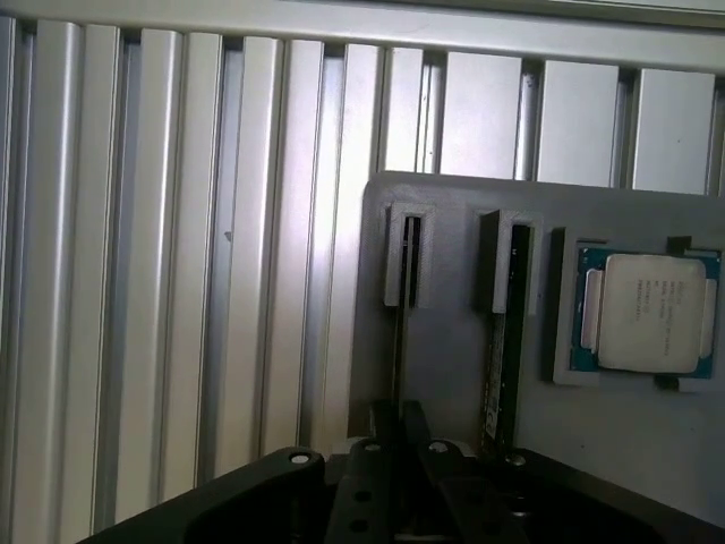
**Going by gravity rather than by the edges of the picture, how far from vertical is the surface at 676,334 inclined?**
88 degrees

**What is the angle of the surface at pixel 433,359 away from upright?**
89 degrees

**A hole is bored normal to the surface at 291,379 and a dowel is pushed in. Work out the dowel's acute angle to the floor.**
90 degrees

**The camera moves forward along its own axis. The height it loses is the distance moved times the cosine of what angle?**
1 degree

